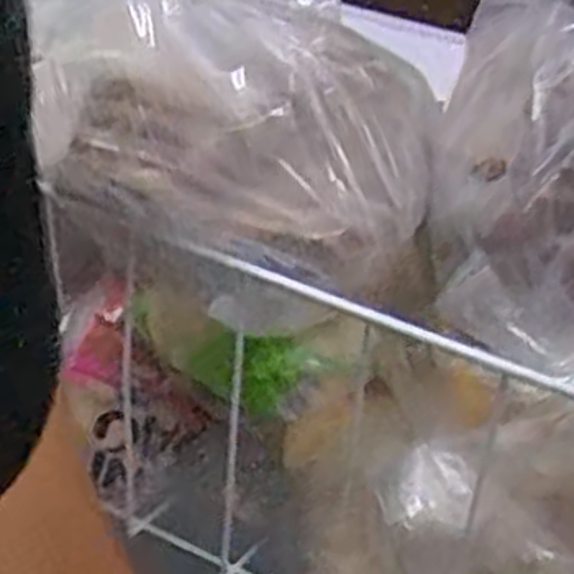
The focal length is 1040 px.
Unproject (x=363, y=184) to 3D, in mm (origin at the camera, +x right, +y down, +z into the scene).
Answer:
(33, -43, 448)

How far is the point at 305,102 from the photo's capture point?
447 millimetres

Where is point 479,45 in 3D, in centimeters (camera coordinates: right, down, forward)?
(9.2, -11.4, 50.3)

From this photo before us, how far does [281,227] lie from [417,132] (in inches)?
3.94

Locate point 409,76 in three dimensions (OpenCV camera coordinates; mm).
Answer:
(60, -103, 518)

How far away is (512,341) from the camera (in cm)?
42.4

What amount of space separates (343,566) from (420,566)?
4.4 cm

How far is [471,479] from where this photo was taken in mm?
436

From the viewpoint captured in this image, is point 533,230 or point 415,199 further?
point 415,199

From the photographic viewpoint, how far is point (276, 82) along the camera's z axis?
449mm

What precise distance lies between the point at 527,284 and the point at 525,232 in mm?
22

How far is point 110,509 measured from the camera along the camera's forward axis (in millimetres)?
555

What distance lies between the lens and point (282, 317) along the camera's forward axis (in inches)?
18.25

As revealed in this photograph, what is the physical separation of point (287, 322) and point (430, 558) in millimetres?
122

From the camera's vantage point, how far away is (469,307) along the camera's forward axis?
441mm

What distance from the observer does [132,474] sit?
0.545 meters

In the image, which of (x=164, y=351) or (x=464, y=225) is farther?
(x=164, y=351)

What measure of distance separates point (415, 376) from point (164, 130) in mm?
153

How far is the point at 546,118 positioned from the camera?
1.447 ft

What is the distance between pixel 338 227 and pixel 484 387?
0.090 meters

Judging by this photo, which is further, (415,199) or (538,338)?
(415,199)
